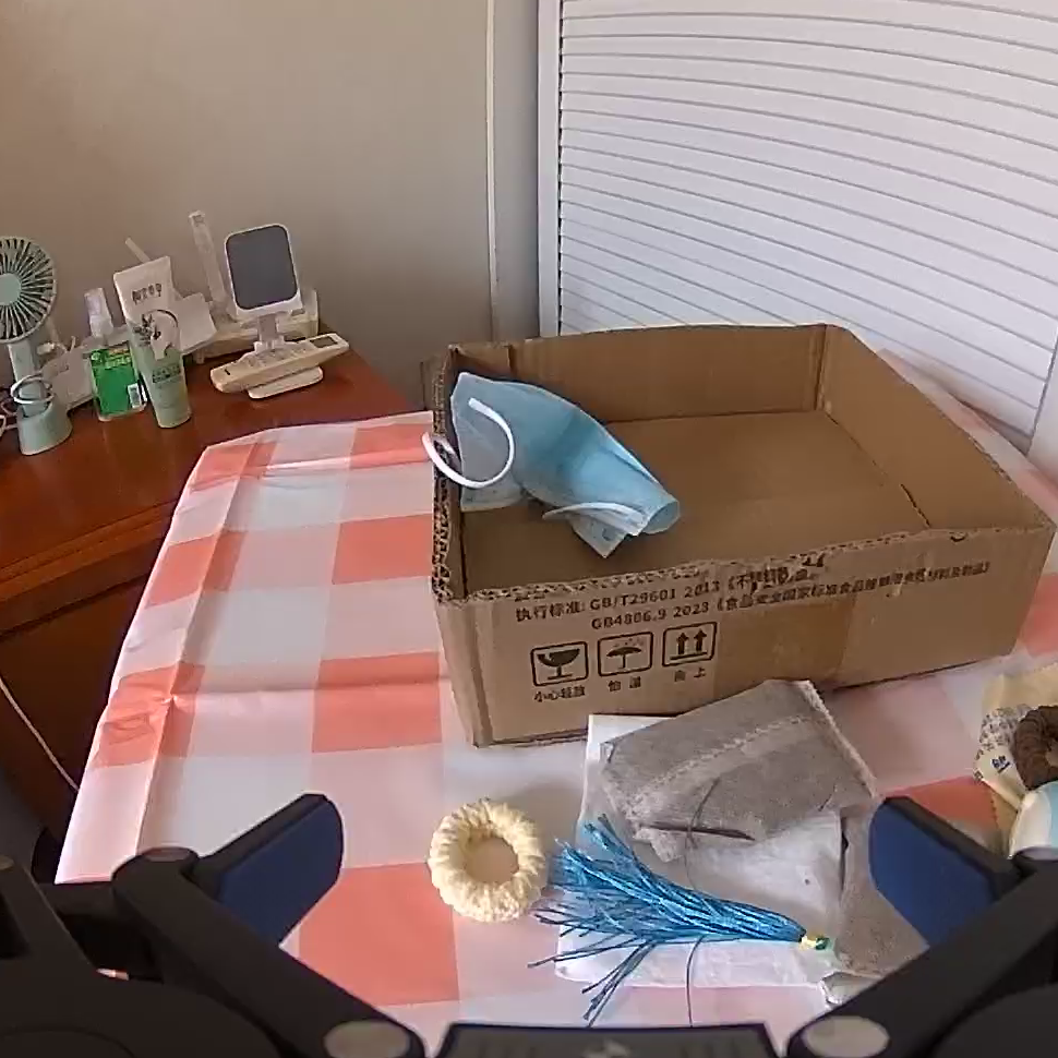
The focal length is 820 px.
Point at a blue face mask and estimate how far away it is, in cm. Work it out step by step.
Pixel: (569, 441)
Endpoints: (455, 433), (679, 506)
Apparent size = sqrt((679 - 455)**2 + (506 - 433)**2) = 236 px
Real size ~ 10.8 cm
Depth = focal length * real size / apparent size = 820 * 10.8 / 236 = 37.5 cm
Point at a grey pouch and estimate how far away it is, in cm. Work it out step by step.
Pixel: (757, 761)
Endpoints: (609, 806), (842, 736)
Apparent size = sqrt((842 - 609)**2 + (806 - 736)**2) = 243 px
Real size ~ 9.2 cm
Depth = focal length * real size / apparent size = 820 * 9.2 / 243 = 31.0 cm
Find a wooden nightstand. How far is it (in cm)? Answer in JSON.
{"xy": [55, 540], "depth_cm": 53.1}
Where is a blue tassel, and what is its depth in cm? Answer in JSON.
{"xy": [605, 894], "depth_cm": 26.6}
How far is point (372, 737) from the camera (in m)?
0.328
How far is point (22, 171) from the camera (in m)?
0.628
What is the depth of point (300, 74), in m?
0.765
